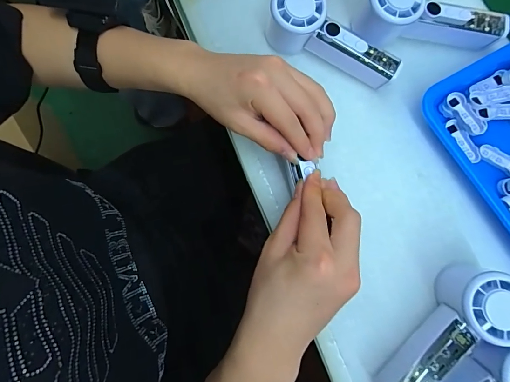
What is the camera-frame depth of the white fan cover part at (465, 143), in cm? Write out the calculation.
Opposite edges: (448, 120), (479, 162)
Physical span across the line of sight ≈ 5.7 cm
Span in pixels = sqrt((479 - 448)^2 + (162 - 120)^2) = 52 px
Focal length ≈ 320 px
Distance = focal length * physical span / span in pixels = 320 * 5.7 / 52 = 35.1 cm
